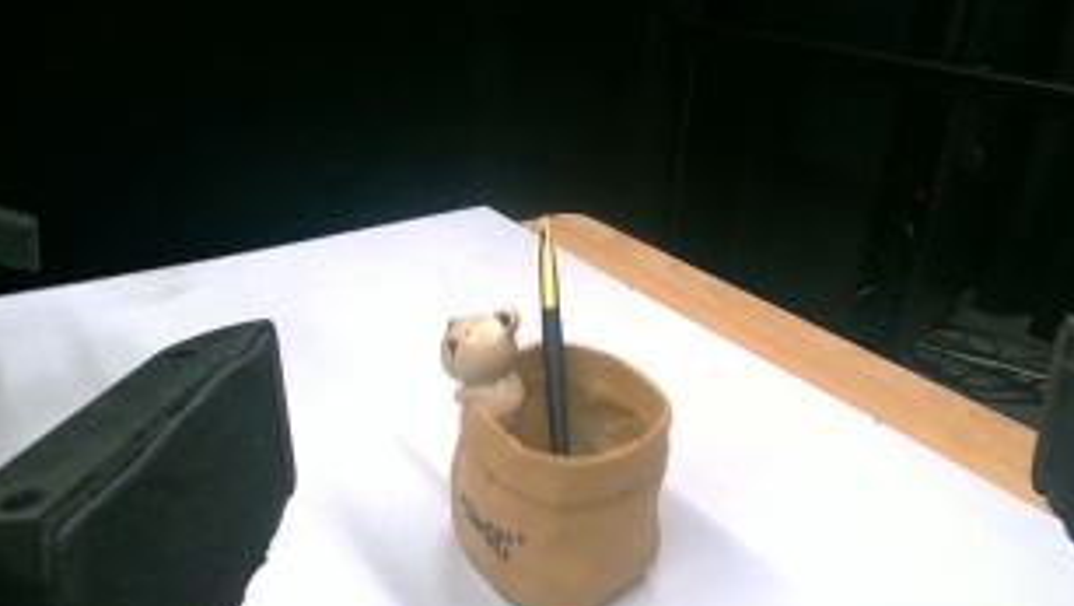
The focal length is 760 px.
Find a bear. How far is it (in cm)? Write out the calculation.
Pixel: (481, 348)
Edges: (477, 315), (486, 413)
Size in the image = sqrt((486 - 477)**2 + (413 - 315)**2) = 98 px
Physical size ~ 3.4 cm
Depth = focal length * physical size / size in the image = 760 * 3.4 / 98 = 26.4 cm
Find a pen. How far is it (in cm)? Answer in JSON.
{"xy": [550, 341], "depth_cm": 27.8}
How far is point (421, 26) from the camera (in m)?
1.03
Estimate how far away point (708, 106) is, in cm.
155.2
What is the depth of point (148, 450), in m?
0.06
